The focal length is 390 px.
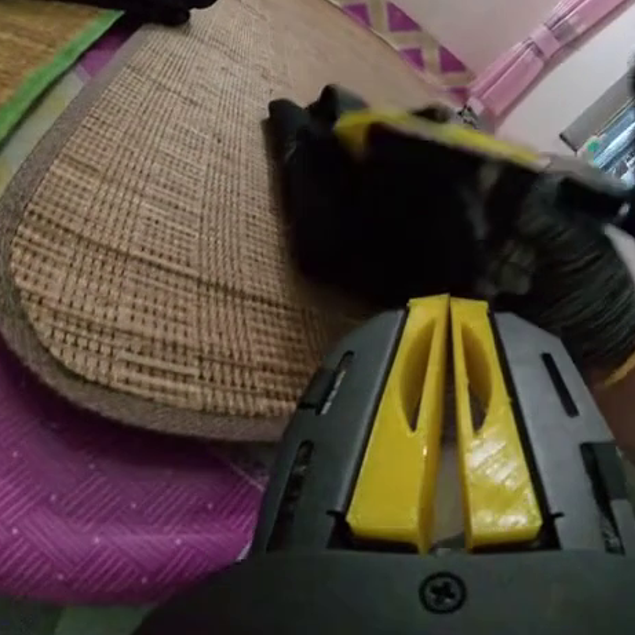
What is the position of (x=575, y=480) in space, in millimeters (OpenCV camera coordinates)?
(45, 32, 58)

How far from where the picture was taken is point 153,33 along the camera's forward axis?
1.138 feet

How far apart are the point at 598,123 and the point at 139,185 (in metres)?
1.992

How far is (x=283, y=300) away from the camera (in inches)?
9.55

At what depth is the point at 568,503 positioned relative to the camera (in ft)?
0.179

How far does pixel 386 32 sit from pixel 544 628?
2.237 meters

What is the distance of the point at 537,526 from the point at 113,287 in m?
0.190

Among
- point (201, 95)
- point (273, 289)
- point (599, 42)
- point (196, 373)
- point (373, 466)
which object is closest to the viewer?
point (373, 466)

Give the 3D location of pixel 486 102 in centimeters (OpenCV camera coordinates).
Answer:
(82.9, -116.2, 174.6)

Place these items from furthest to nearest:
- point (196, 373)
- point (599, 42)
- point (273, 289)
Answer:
point (599, 42) → point (273, 289) → point (196, 373)

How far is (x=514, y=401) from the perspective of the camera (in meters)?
0.077

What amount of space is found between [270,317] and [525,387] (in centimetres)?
16.8

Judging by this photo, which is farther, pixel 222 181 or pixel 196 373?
pixel 222 181

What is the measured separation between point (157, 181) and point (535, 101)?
2.056 metres

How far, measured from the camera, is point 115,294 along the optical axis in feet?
0.587

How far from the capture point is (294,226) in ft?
0.898

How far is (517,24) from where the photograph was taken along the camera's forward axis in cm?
154.5

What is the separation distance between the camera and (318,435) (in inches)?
3.21

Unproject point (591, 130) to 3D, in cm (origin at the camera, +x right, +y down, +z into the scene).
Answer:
(124.0, -91.9, 139.4)

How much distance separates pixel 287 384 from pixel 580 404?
6.05 inches

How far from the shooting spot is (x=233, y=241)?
0.250 metres

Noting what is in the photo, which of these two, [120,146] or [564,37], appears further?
[564,37]
